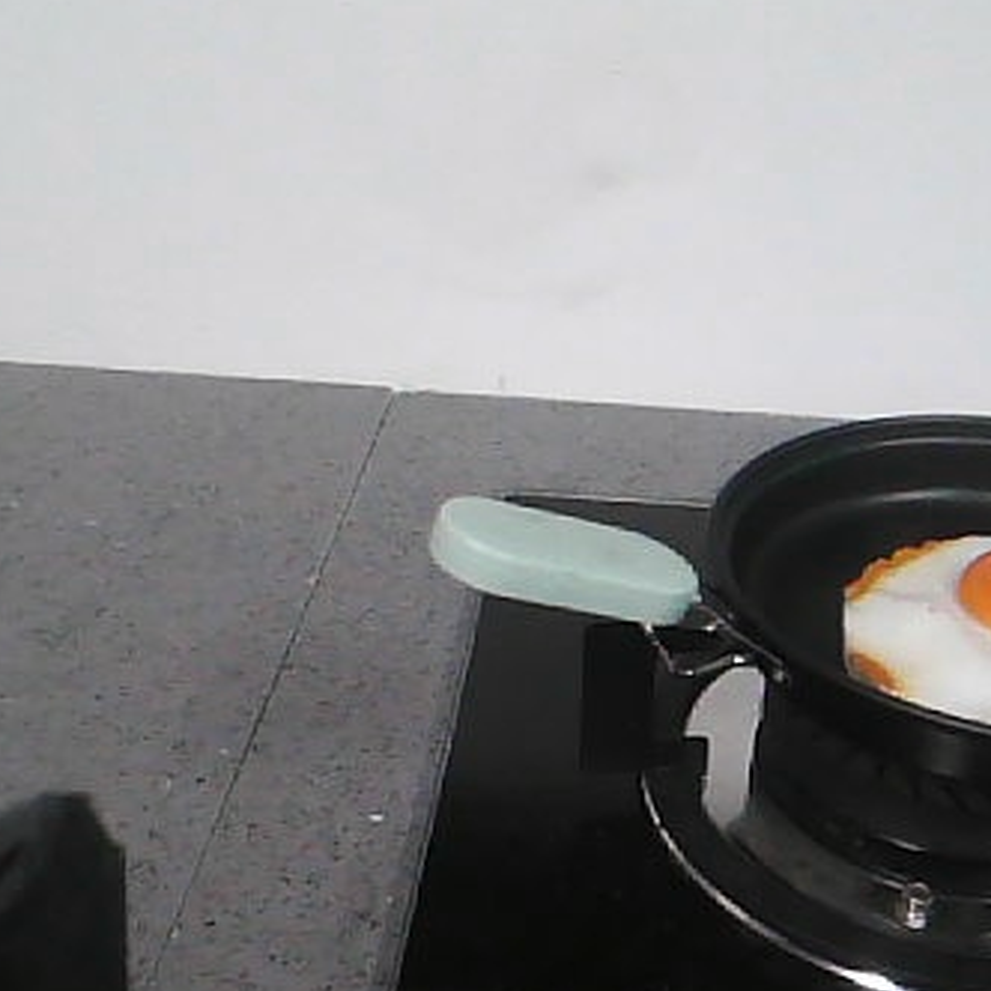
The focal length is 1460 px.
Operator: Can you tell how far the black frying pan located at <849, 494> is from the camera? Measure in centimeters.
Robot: I'd say 45 cm.
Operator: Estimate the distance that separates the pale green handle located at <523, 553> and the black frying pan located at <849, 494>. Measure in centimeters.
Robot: Best guess: 16 cm.
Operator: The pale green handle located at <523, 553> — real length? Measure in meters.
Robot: Looks like 0.06 m.
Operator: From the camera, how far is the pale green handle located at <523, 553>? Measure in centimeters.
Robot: About 32 cm from the camera.
